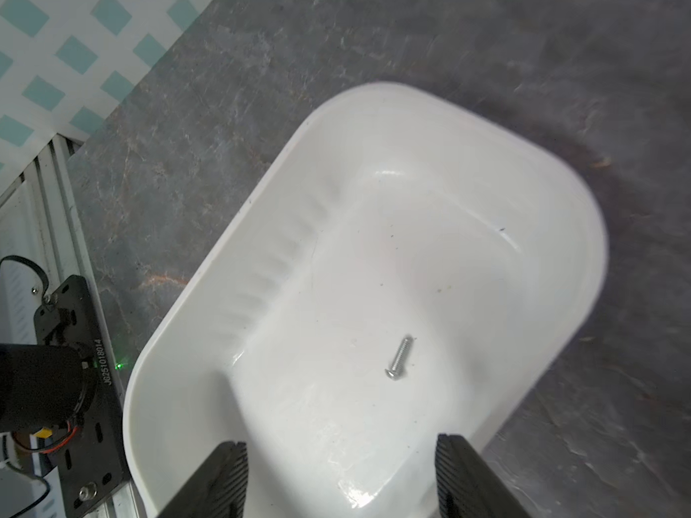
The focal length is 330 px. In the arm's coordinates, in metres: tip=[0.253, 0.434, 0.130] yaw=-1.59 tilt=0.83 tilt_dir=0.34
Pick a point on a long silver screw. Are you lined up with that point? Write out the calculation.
Long silver screw: at (395, 370)
Going straight down, the gripper lands at: (409, 425)
Error right in the image ~ -0.008 m
Error up in the image ~ 0.029 m
Image right, in the arm's axes = (cos(yaw), sin(yaw)) = (cos(-1.59), sin(-1.59)) = (-0.019, -1.000)
Image up, in the arm's axes = (-sin(yaw), cos(yaw)) = (1.000, -0.019)
Move = error right * image right + error up * image up = -0.008 * (-0.019, -1.000) + 0.029 * (1.000, -0.019) = (0.029, 0.007) m
Goal = tip + move = (0.253, 0.434) + (0.029, 0.007) = (0.282, 0.441) m
Length of the move = sqrt(0.029**2 + 0.007**2) = 0.030 m
Lined up (within 0.02 m)? 0.030 >= 0.02, so no
